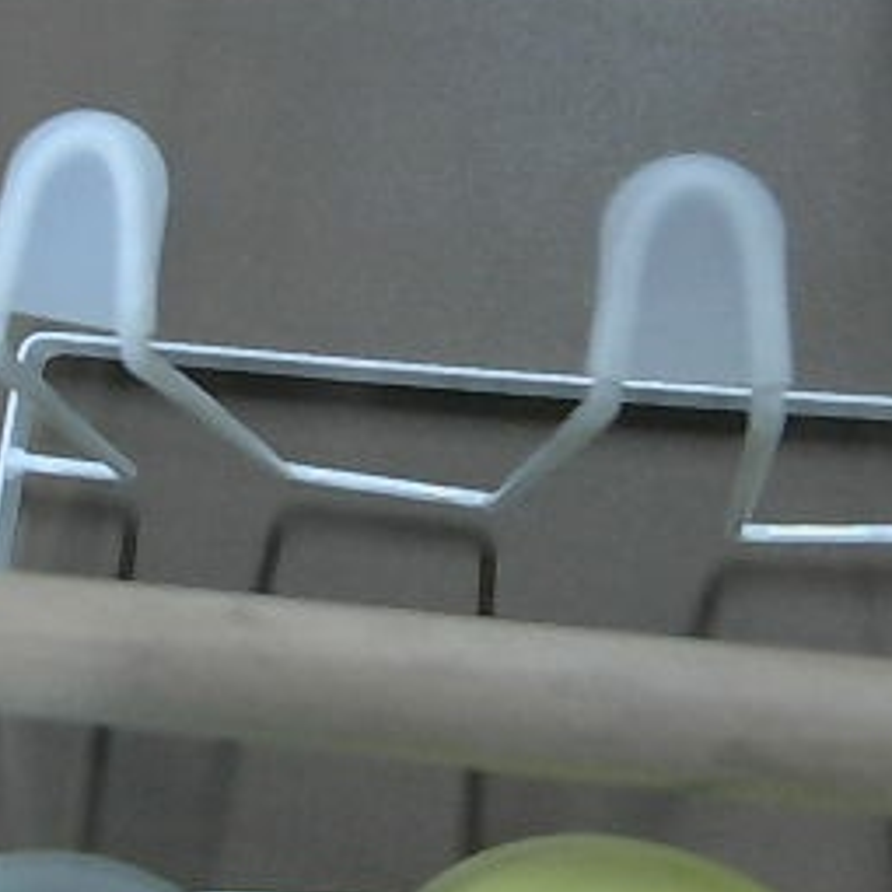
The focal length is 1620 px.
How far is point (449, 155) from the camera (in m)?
0.344
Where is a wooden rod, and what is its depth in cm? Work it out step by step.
Position in the image: (536, 701)
Edge pixels: (459, 763), (474, 620)
Span in the image = √((474 - 459)² + (763 - 620)²) = 144 px
Actual span ≈ 1.3 cm
Distance = focal length × actual span / span in the image = 1620 × 1.3 / 144 = 14.6 cm
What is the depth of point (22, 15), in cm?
36.7
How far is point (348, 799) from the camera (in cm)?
31.0
